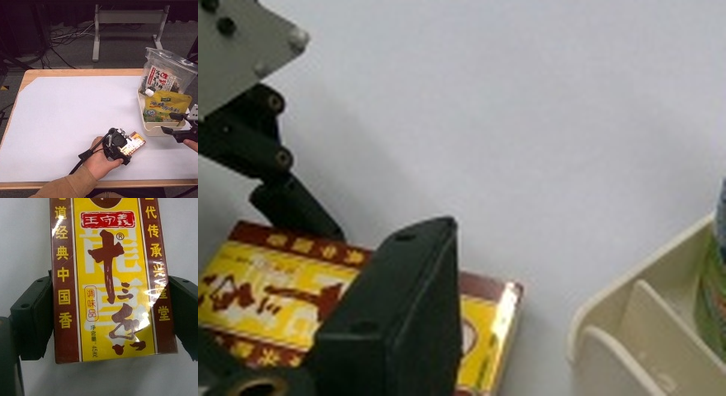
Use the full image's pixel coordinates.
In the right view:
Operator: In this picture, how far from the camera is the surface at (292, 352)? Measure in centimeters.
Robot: About 24.2 centimeters
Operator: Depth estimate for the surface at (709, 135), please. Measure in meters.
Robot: About 0.336 meters
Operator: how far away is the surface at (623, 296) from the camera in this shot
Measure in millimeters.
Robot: About 221 millimeters
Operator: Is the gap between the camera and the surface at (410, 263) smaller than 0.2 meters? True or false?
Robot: True
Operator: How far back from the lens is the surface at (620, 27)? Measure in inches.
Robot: About 15.6 inches
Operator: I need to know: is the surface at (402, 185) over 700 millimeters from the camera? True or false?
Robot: False
